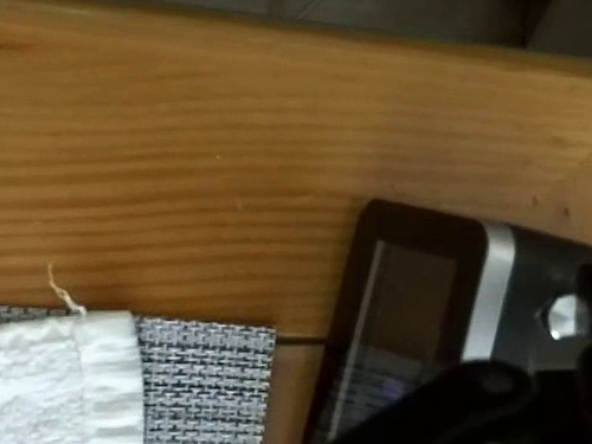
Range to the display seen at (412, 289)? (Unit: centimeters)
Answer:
~19.7 centimeters
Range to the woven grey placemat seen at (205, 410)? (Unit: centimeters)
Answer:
~23.6 centimeters
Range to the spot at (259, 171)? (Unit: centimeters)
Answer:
~23.4 centimeters
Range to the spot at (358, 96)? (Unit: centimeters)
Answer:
~23.6 centimeters
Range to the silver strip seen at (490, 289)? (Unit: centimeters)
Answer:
~17.4 centimeters
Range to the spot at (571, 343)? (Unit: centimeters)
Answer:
~17.7 centimeters
